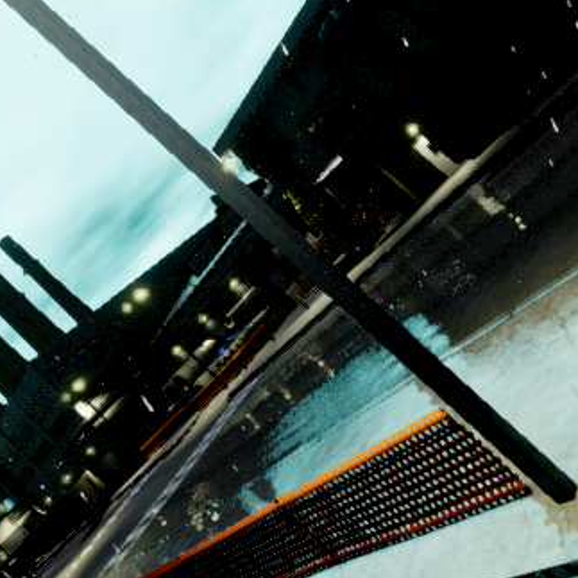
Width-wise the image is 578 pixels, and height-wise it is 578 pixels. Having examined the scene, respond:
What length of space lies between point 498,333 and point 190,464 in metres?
22.3

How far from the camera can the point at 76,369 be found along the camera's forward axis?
5614 centimetres

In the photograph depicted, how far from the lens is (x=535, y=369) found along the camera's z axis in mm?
7557

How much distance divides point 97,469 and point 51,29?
6033cm

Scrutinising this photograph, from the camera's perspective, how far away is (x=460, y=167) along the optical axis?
29.4 m

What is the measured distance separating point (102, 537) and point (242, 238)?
25.2 m

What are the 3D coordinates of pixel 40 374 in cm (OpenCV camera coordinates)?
(-2467, 845, 5320)

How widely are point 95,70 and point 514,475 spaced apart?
538cm

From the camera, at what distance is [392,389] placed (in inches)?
443

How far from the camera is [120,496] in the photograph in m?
48.4

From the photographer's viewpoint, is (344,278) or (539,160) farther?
(539,160)

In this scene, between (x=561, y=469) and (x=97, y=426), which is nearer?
(x=561, y=469)

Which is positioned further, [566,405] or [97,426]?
[97,426]

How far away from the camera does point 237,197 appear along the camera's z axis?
508 centimetres

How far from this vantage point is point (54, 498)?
218 ft

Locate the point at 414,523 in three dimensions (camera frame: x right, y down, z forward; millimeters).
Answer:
(1391, 2733, 6906)

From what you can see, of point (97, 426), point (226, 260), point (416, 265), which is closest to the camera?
point (416, 265)

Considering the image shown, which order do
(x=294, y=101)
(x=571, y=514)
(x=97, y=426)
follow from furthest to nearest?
(x=97, y=426) → (x=294, y=101) → (x=571, y=514)

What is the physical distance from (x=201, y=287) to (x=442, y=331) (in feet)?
136

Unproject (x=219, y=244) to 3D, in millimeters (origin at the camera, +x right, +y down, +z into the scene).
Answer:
(-6867, -4149, 52910)

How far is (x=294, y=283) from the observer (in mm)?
50149

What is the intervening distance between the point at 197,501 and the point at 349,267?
59.0 feet

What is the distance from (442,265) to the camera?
17.4 metres
